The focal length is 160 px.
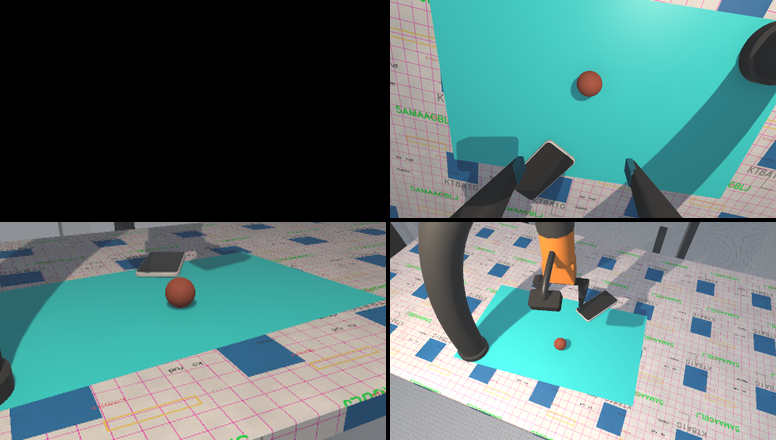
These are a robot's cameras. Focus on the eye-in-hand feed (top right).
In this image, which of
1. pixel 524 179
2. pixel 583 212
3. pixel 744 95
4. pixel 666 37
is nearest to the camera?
pixel 666 37

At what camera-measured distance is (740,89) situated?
0.862ft

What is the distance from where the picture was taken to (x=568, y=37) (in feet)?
0.812

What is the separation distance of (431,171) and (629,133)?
42.8 centimetres

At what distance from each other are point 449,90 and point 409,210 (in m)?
0.360

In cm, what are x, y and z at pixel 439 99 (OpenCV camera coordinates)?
(-26.0, -1.7, 29.3)

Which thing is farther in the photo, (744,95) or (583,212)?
(583,212)

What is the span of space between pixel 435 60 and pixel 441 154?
0.194m

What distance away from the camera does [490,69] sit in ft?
0.887

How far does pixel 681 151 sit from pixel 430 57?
0.472 metres

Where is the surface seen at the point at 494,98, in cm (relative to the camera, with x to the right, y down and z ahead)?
(-15.7, -1.9, 28.7)

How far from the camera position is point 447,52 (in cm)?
26.3

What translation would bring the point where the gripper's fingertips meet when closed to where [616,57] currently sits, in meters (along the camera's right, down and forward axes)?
(0.060, -0.128, 0.116)

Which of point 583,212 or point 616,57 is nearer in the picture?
point 616,57

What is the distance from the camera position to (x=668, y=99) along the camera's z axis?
27.4 cm

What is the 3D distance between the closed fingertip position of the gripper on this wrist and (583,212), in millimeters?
303

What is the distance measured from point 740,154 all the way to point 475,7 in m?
0.515

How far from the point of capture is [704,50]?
24.5cm

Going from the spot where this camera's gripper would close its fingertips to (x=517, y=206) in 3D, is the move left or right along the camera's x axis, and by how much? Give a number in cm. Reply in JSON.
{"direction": "left", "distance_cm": 14.5}

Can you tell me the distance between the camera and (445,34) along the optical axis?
25.4 centimetres

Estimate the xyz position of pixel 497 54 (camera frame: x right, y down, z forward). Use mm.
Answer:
(-139, -89, 261)

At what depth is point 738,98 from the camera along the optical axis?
0.268 metres

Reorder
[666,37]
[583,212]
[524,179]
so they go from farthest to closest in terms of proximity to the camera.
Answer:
[583,212], [524,179], [666,37]

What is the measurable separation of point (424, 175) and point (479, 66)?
0.295 metres

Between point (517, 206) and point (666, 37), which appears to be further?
point (517, 206)

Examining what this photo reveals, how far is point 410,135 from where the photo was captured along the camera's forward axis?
0.323m

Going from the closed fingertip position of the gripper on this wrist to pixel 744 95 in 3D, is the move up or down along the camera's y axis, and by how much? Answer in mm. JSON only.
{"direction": "up", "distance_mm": 70}
